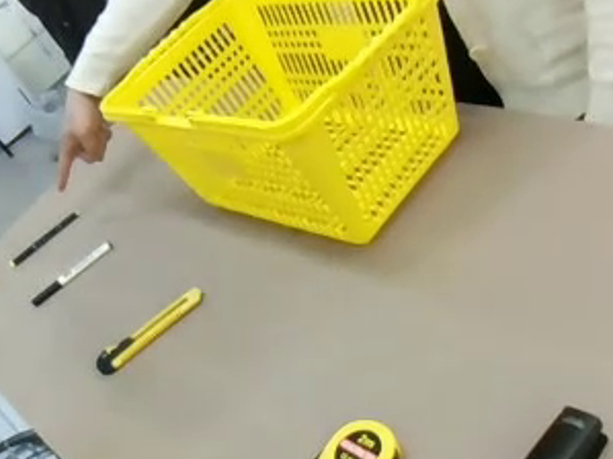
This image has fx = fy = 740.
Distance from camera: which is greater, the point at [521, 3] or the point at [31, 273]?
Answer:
point at [31, 273]
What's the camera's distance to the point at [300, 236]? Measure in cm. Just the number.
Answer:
81.8
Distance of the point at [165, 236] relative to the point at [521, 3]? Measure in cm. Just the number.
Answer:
52.2
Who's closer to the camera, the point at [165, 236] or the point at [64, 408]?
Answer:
point at [64, 408]
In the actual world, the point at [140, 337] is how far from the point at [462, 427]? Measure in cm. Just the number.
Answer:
39.5
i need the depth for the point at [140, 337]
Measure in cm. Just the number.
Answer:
80.3
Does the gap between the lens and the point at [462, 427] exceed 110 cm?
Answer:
No
